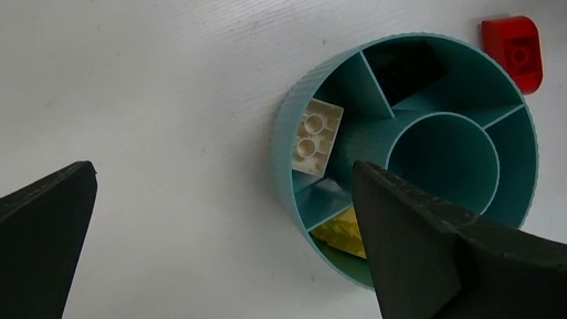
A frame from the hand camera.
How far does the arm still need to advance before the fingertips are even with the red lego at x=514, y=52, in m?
0.162

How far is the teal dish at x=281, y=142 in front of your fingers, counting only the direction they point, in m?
0.074

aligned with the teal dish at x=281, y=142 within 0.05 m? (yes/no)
No.

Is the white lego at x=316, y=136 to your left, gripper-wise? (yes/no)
No.

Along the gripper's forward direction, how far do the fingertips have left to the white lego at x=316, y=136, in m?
0.090

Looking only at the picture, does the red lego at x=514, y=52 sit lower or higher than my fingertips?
Higher.

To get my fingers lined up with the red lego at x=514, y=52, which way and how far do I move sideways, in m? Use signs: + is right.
0.215

